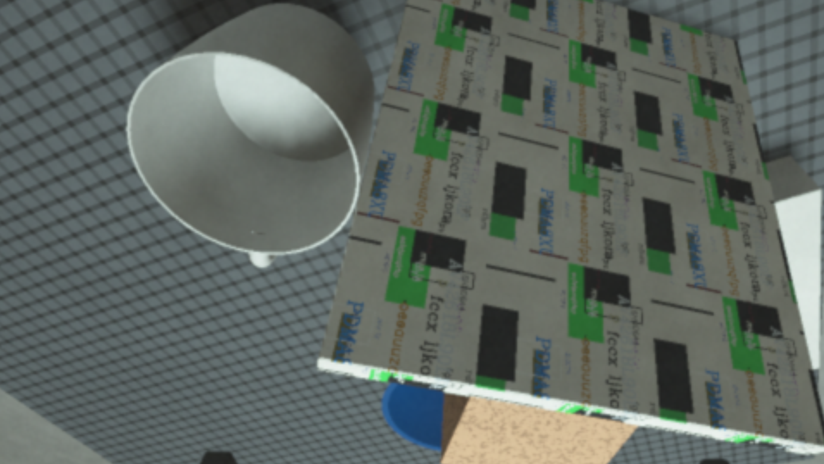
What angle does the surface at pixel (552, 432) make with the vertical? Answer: 90°
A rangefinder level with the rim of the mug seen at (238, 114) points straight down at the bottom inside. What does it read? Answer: 0.082 m
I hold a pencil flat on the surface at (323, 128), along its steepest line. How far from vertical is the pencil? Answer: 90°
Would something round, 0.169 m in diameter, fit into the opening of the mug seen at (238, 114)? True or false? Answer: false
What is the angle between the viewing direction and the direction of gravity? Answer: 37°
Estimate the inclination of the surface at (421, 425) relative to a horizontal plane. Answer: 61°
